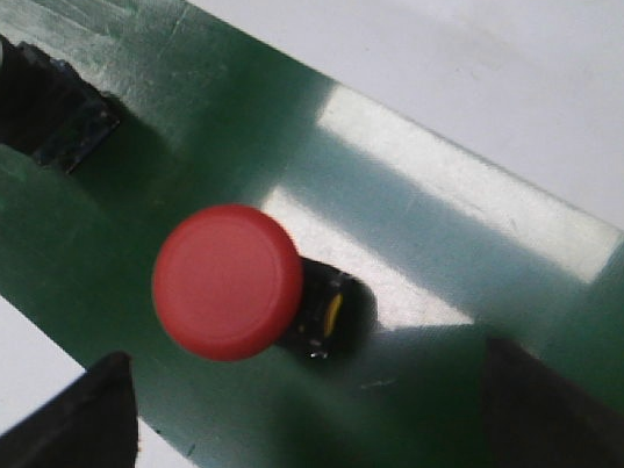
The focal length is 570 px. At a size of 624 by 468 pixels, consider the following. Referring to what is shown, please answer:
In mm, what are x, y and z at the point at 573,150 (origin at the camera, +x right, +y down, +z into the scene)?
(115, -37, 255)

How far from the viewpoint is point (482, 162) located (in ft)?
0.633

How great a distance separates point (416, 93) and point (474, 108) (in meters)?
0.028

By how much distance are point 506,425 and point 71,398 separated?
0.243ft

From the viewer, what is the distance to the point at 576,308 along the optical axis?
0.585 ft

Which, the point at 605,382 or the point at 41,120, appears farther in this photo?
the point at 41,120

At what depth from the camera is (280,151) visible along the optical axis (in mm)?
210

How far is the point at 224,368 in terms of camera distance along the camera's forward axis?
0.657 ft

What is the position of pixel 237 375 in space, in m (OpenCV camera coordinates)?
(-0.026, 0.049, 0.199)

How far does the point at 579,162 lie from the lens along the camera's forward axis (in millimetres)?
254

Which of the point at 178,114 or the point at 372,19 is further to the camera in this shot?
the point at 372,19

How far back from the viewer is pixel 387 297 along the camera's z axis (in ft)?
0.630

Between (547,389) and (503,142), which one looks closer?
(547,389)

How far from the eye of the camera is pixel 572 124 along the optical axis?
257 millimetres

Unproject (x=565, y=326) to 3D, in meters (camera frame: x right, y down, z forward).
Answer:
(0.078, 0.029, 0.178)

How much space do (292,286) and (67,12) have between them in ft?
0.614

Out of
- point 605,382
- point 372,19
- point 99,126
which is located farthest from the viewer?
point 372,19

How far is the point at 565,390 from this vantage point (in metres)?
0.092

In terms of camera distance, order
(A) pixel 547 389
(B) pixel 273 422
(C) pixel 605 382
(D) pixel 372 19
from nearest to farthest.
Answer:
(A) pixel 547 389
(C) pixel 605 382
(B) pixel 273 422
(D) pixel 372 19

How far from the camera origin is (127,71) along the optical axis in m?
0.233

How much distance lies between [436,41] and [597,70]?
7.3 cm

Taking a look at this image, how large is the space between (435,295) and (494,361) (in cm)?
8.2

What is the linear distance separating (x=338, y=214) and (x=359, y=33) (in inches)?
5.06
